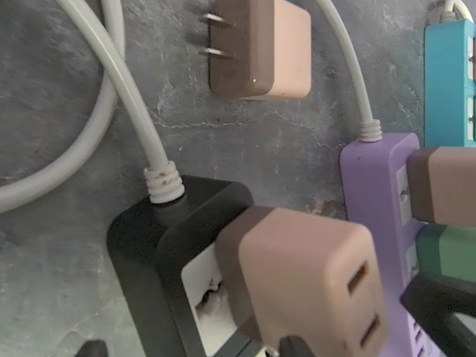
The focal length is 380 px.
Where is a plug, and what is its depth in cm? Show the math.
Pixel: (300, 286)
Endpoints: (223, 275), (384, 311)
Apparent size = sqrt((384 - 223)^2 + (311 - 275)^2) = 165 px
Real size ≈ 5.0 cm
Depth = focal length * real size / apparent size = 380 * 5.0 / 165 = 11.5 cm
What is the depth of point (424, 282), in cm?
13.3
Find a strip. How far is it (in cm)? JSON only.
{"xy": [166, 299], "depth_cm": 12.2}
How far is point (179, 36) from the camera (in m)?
0.17
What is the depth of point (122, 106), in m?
0.15
